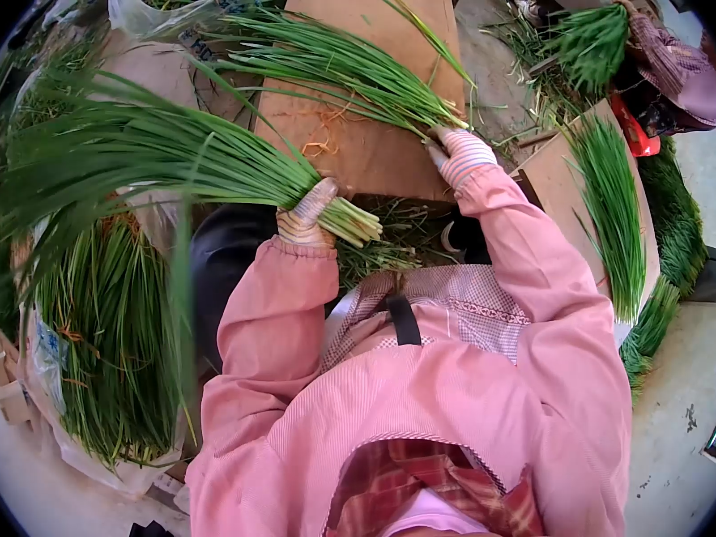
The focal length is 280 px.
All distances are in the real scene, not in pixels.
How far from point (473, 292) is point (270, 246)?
32.0cm

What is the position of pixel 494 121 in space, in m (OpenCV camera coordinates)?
(0.475, -0.515, 0.777)

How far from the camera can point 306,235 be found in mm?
286

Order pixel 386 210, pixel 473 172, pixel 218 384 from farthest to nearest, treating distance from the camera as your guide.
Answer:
pixel 386 210, pixel 473 172, pixel 218 384

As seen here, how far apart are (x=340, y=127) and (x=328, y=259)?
0.724ft

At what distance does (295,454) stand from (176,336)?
29.2cm

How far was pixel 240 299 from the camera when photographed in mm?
296

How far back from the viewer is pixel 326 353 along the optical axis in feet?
1.239

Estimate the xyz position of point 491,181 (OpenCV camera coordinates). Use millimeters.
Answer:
(165, -109, 301)

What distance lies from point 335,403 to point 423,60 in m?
0.543

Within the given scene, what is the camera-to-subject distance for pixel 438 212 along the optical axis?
0.789 m

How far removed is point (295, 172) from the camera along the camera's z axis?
26.9 cm

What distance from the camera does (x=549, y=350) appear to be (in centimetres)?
21.5

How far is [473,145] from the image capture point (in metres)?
0.317

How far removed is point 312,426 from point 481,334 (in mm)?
299

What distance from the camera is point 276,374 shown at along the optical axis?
0.932 feet

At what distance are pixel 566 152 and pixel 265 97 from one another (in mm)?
559

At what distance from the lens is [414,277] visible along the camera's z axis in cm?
57.6

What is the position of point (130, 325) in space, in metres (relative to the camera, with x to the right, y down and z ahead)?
(-0.350, 0.086, 0.306)

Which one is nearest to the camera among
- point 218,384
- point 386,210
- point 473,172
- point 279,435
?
point 279,435

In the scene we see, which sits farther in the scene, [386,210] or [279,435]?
[386,210]

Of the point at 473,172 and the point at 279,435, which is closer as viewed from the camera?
the point at 279,435
